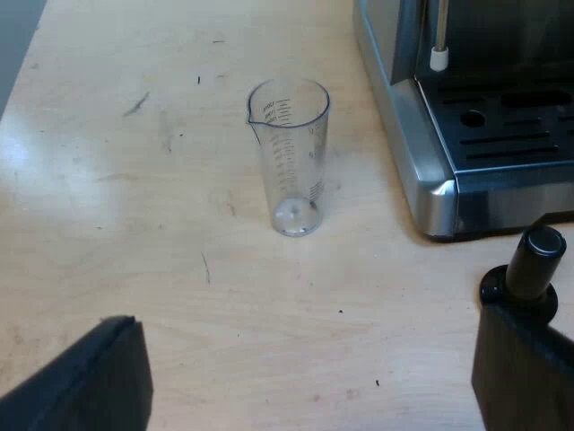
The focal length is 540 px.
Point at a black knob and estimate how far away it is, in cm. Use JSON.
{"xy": [541, 249], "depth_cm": 31.4}
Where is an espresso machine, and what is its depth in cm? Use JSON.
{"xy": [471, 76], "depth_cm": 44.2}
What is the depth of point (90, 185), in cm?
45.7
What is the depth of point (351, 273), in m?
0.392
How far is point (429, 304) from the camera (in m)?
0.373
